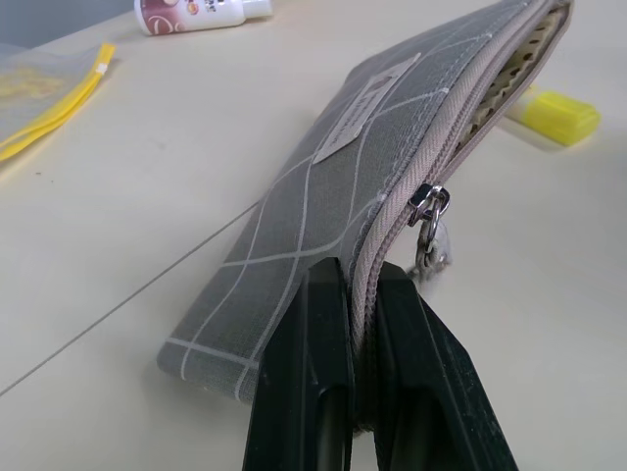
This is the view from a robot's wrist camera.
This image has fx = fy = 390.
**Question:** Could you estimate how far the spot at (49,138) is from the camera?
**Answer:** 29.7 centimeters

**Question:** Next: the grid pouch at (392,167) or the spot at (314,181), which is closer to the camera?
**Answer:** The grid pouch at (392,167)

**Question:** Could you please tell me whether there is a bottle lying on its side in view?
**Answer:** Yes, a white bottle with a purplish label is lying on its side near the top of the photo.

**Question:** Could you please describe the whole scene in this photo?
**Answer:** A grey pouch with a white grid pattern and a partly open zipper is held between dark gripper jaws above a pale surface. Around it are a yellow object on the right, a clear bag with a yellow edge on the left, and a white bottle with a purplish label at the top. A thin dark line runs across the surface.

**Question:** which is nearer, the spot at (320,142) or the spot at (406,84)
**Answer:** The spot at (406,84)

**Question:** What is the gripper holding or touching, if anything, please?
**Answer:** The gripper is holding a grey zippered pouch with a white grid pattern.

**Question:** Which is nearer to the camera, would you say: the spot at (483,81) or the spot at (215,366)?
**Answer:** The spot at (483,81)

